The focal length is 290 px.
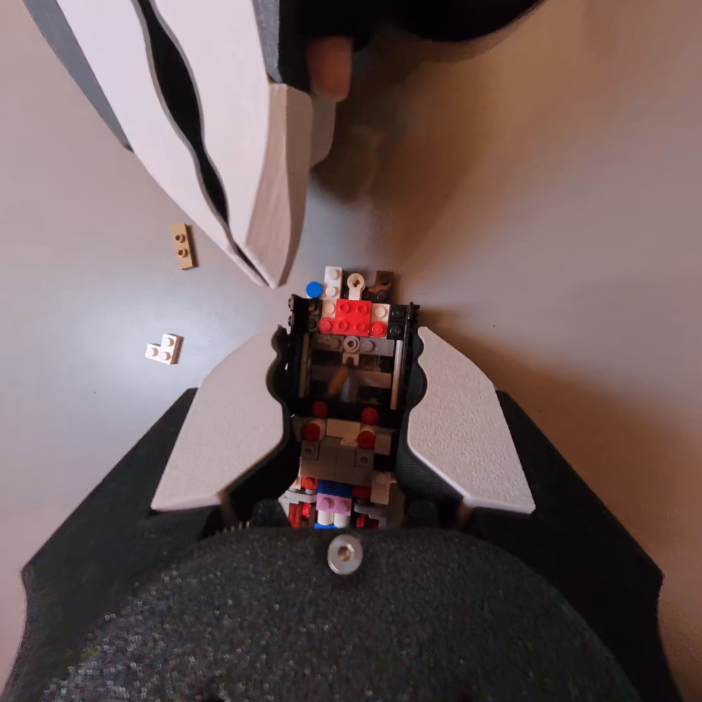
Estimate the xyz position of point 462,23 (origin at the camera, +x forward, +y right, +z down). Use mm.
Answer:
(133, 50, -148)

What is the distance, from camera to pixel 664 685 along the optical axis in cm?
4.0

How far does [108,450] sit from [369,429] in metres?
0.160

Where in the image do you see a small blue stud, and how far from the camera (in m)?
[314, 289], 0.139 m

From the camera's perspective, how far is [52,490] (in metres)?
0.180

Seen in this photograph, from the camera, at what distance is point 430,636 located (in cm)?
4.1

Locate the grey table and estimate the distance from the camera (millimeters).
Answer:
(569, 227), 134 millimeters

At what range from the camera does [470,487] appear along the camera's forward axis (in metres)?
0.063

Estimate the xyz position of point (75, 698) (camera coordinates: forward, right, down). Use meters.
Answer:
(0.035, -0.033, 0.042)

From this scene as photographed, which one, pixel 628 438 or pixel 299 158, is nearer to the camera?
pixel 299 158

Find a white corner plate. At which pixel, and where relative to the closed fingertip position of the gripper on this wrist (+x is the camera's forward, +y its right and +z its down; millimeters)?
(163, 348), offset (21, -103, 8)

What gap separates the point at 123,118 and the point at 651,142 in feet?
0.666

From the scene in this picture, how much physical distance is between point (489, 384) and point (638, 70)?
0.159m

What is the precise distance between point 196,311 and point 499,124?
17.9 cm

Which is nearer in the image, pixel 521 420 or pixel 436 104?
pixel 521 420

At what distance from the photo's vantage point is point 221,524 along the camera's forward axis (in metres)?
0.062

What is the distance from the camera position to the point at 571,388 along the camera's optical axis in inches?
5.33

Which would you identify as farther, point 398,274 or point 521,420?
point 398,274

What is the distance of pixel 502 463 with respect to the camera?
0.069 metres

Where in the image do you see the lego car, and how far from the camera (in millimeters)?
(347, 383), 141 millimeters

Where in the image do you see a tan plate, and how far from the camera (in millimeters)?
[184, 246], 161 millimeters

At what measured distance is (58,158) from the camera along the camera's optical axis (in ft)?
0.573
